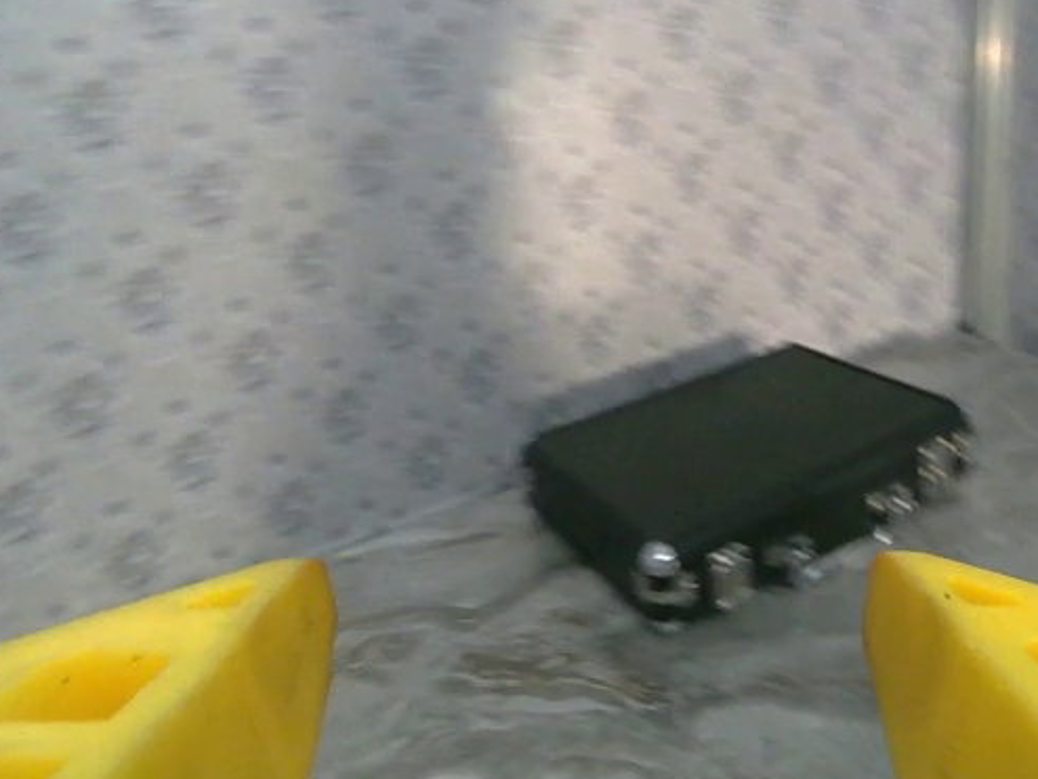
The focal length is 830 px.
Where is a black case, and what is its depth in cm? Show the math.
Pixel: (742, 469)
Edges: (568, 545), (956, 404)
Size in the image = √((956 − 568)² + (545 − 404)²) = 413 px
Real size ≈ 31.1 cm
Depth = focal length × real size ÷ size in the image = 830 × 31.1 ÷ 413 = 62.5 cm
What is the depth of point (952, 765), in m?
0.07
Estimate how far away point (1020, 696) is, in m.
0.06
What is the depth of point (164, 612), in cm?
7.7
